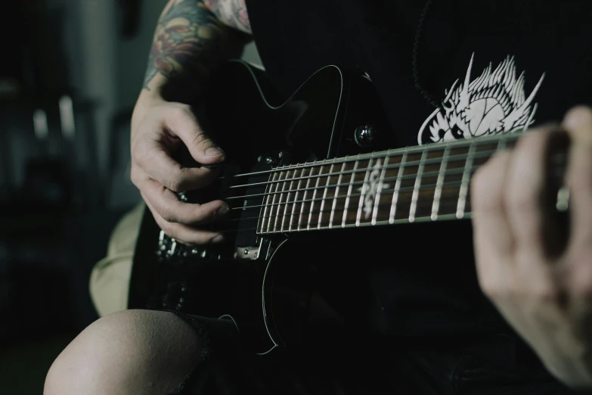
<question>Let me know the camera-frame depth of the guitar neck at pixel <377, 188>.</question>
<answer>Roughly 56.7 cm.</answer>
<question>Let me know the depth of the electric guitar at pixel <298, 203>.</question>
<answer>Roughly 65.1 cm.</answer>
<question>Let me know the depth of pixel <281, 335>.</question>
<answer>Roughly 68.1 cm.</answer>
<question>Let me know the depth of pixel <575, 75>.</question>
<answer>Roughly 59.3 cm.</answer>
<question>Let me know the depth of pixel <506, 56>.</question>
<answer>Roughly 63.3 cm.</answer>
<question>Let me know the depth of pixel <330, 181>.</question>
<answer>Roughly 61.8 cm.</answer>
